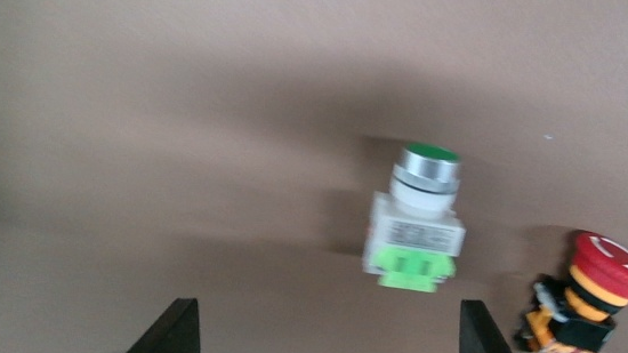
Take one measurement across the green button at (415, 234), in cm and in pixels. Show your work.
Physical size ≈ 6.8 cm
Edges: (406, 290), (430, 145)
Size in the image = √((430 - 406)² + (290 - 145)²) = 147 px
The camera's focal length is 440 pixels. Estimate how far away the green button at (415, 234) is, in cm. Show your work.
Distance from the camera = focal length × physical size / size in the image = 440 × 6.8 / 147 = 20.4 cm
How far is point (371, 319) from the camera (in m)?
0.240
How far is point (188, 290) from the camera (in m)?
0.228
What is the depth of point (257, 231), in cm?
22.1
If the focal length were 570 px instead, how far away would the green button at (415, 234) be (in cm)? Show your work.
Distance from the camera = focal length × physical size / size in the image = 570 × 6.8 / 147 = 26.4 cm
